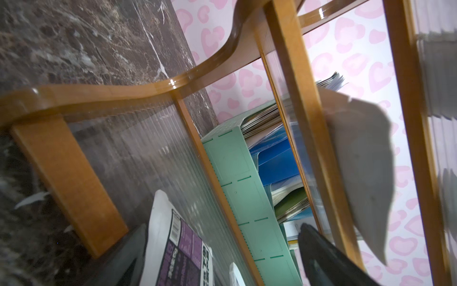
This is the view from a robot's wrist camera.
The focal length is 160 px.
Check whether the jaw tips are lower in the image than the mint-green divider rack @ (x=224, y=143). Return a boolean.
True
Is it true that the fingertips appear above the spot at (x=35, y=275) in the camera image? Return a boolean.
True
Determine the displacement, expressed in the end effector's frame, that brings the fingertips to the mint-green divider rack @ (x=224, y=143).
0.1 inches right, 1.0 inches down and 6.3 inches forward
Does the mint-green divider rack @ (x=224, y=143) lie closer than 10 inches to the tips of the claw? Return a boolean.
True
